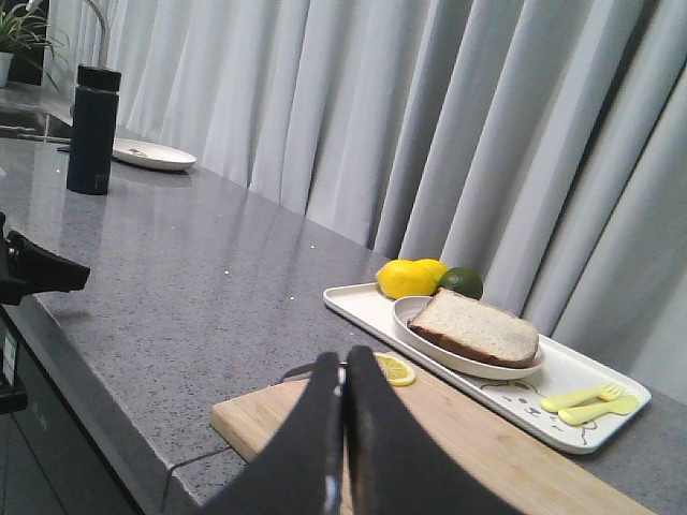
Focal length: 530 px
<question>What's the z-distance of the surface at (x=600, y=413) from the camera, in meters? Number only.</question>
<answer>0.588</answer>
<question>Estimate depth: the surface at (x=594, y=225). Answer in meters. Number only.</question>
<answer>0.778</answer>
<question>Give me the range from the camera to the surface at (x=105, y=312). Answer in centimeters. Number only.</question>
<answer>55.3</answer>
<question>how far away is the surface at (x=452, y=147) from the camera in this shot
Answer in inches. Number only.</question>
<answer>38.1</answer>
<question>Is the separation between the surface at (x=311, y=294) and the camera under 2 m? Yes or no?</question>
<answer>Yes</answer>
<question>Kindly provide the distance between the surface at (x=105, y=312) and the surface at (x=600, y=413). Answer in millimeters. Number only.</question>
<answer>544</answer>
